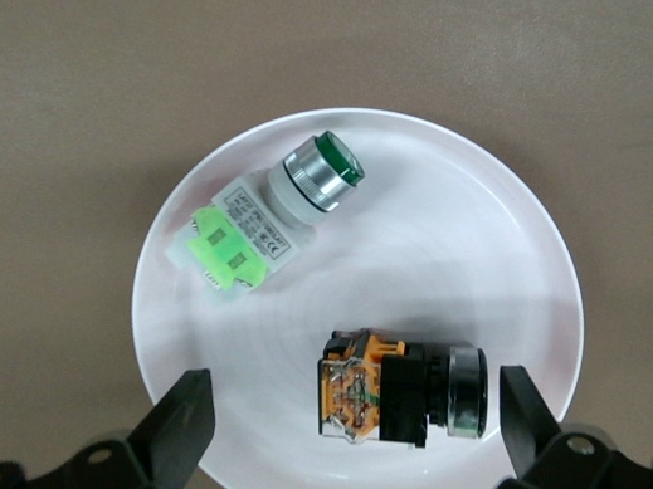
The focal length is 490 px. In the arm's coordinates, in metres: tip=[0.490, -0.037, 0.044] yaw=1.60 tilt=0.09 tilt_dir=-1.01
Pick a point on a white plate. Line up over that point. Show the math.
White plate: at (442, 248)
Where the gripper would land: (371, 315)
Offset right in the image ≈ 0.031 m
Offset up in the image ≈ 0.031 m
Image right, in the arm's axes = (cos(yaw), sin(yaw)) = (cos(1.60), sin(1.60)) = (-0.029, 1.000)
Image up, in the arm's axes = (-sin(yaw), cos(yaw)) = (-1.000, -0.029)
Move = offset right * image right + offset up * image up = 0.031 * (-0.029, 1.000) + 0.031 * (-1.000, -0.029) = (-0.032, 0.030) m
New position = tip + move = (0.490, -0.037) + (-0.032, 0.030) = (0.458, -0.007) m
Length of the move = sqrt((-0.032)^2 + 0.030^2) = 0.044 m
Already lined up (within 0.02 m)? 0.044 >= 0.02, so no
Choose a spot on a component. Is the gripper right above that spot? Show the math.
Component: at (383, 382)
Where the gripper would land: (371, 315)
Offset right in the image ≈ 0.007 m
Offset up in the image ≈ -0.017 m
Image right, in the arm's axes = (cos(yaw), sin(yaw)) = (cos(1.60), sin(1.60)) = (-0.029, 1.000)
Image up, in the arm's axes = (-sin(yaw), cos(yaw)) = (-1.000, -0.029)
Move = offset right * image right + offset up * image up = 0.007 * (-0.029, 1.000) + (-0.017) * (-1.000, -0.029) = (0.017, 0.007) m
New position = tip + move = (0.490, -0.037) + (0.017, 0.007) = (0.507, -0.030) m
Length of the move = sqrt(0.017^2 + 0.007^2) = 0.018 m
Lined up (within 0.02 m)? 0.018 < 0.02, so yes
